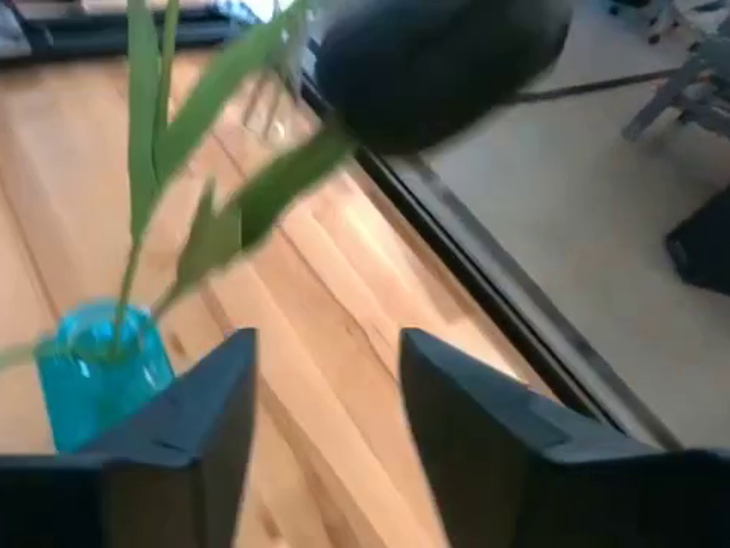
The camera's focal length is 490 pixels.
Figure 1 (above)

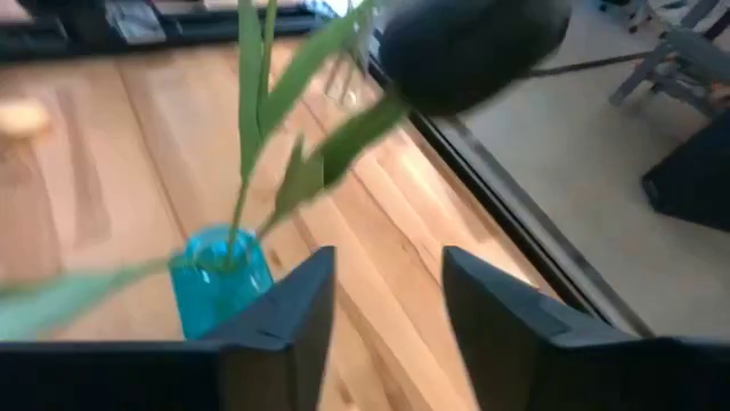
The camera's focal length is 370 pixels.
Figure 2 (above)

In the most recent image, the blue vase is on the left.
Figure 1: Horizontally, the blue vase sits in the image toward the left.
